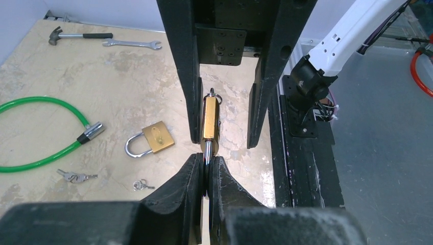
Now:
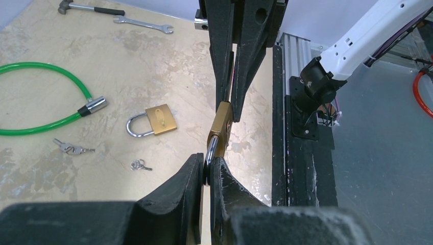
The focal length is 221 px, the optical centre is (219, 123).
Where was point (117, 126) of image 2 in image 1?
[116, 149]
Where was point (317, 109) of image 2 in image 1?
[312, 107]
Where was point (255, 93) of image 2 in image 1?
[248, 97]
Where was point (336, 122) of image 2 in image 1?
[334, 116]
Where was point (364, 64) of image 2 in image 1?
[358, 52]
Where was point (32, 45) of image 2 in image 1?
[28, 80]
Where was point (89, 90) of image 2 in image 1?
[86, 117]
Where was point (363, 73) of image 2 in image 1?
[357, 61]
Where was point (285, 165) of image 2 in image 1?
[286, 167]
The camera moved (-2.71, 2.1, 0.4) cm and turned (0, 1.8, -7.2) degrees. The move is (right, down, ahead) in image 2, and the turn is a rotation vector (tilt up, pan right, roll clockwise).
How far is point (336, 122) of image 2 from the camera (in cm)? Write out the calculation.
In image 1: (334, 116)
Lens distortion: small
Without the rotation = (334, 116) rotated by (0, -1.8, 7.2) degrees = (325, 130)
Disparity in x = 325 − 336 = -11 px
Pixels from centre = 325 − 219 = 106 px
Depth = (focal length × move right − pixels from centre × move ahead) / disparity = (221 × (-2.71) − 106 × 0.4) / (-11) = (-598.91 − 42.4) / (-11) = -641.31 / (-11) = 58.3 cm
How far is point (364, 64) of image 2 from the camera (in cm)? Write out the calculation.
In image 1: (358, 52)
Lens distortion: small
Without the rotation = (358, 52) rotated by (0, -1.8, 7.2) degrees = (356, 71)
Disparity in x = 356 − 364 = -8 px, too small to triangulate
Depth by eye ≈ 74.9 cm
